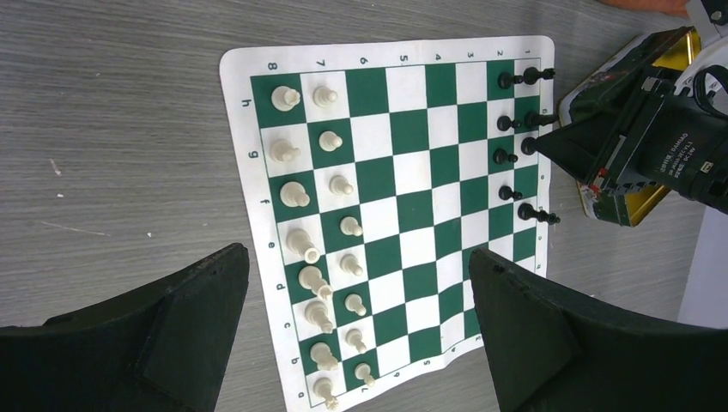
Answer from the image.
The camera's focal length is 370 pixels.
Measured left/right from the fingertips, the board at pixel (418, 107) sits 2.0 inches right.
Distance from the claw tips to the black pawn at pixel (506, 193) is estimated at 11.5 inches.
